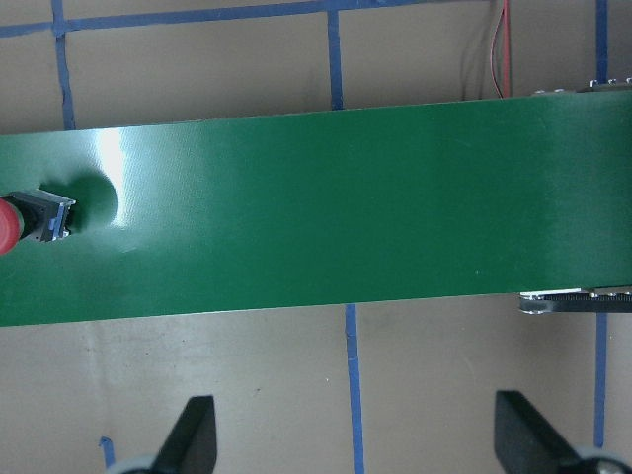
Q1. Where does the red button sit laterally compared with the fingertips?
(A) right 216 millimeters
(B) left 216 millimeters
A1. (B) left 216 millimeters

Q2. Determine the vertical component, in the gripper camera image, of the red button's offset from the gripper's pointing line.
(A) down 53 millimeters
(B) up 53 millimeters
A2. (B) up 53 millimeters

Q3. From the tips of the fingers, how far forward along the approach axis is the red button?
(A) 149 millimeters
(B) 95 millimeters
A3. (A) 149 millimeters

